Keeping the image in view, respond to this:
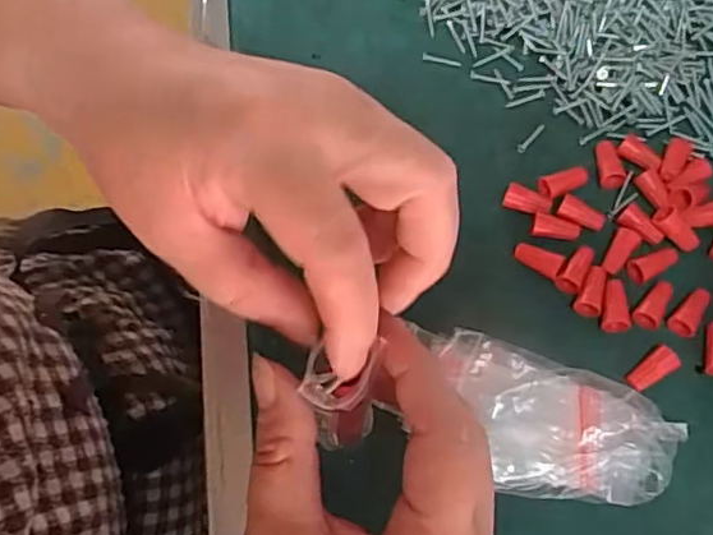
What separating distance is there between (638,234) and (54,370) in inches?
10.42

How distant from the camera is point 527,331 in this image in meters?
0.317

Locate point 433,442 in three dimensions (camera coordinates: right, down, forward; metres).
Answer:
(0.023, 0.051, 0.206)

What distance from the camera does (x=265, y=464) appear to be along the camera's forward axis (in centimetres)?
21.0

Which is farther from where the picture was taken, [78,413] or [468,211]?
[468,211]

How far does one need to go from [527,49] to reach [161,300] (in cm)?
26.1

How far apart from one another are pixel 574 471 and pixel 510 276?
0.093m

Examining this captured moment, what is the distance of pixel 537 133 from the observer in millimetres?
361

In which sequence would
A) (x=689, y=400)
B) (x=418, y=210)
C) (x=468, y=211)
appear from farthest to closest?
(x=468, y=211) > (x=689, y=400) > (x=418, y=210)

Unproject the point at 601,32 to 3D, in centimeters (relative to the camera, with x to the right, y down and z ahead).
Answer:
(12.7, -12.1, 36.7)

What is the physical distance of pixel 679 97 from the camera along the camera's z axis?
358 mm

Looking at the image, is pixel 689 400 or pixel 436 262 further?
pixel 689 400

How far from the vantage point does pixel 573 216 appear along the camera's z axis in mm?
334

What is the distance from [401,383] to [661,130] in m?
0.222

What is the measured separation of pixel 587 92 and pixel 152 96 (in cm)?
23.7

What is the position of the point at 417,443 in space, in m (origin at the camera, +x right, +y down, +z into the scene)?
(0.018, 0.052, 0.207)

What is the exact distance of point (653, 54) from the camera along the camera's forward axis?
1.188 ft

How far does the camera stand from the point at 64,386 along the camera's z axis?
0.308 metres

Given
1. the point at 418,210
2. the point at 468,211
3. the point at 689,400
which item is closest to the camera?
the point at 418,210

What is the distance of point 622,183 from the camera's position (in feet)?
1.129

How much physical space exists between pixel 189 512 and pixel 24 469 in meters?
0.149

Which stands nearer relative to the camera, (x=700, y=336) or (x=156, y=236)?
(x=156, y=236)

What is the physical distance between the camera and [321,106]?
0.208m
